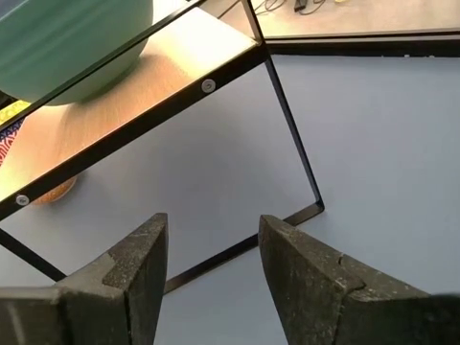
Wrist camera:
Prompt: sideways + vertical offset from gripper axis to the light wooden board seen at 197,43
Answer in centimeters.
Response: 0.3 cm to the left; 6.6 cm up

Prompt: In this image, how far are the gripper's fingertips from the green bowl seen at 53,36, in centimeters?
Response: Around 14.8 cm

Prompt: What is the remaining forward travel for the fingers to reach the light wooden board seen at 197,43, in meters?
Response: Around 0.141 m

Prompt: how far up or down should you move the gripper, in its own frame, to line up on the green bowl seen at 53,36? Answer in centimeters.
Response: 6.8 cm up

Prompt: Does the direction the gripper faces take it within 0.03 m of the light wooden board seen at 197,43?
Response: No

